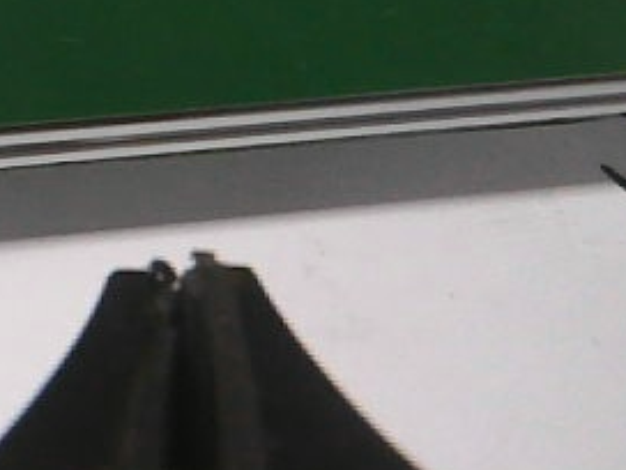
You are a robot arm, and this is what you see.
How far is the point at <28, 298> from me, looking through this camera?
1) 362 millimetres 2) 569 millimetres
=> 1) 362 millimetres
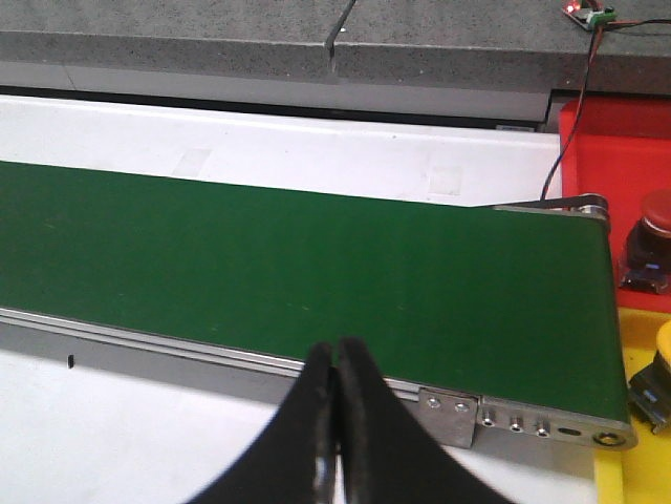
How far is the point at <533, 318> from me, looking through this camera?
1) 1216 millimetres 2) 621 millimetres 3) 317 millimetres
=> 3) 317 millimetres
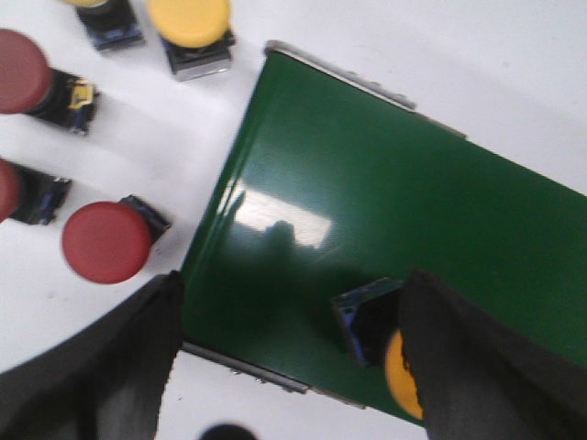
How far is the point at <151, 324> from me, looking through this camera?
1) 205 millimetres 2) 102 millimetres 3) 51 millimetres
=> 2) 102 millimetres
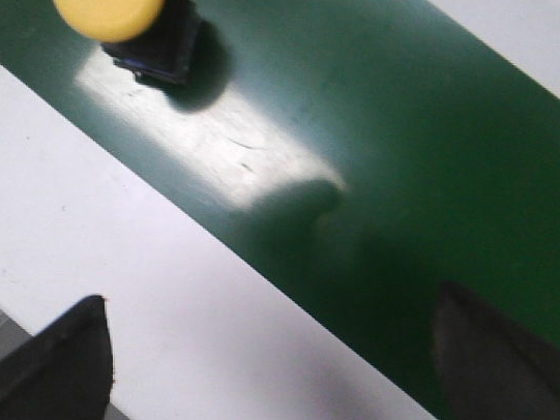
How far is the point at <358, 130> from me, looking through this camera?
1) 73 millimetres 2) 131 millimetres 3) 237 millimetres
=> 3) 237 millimetres
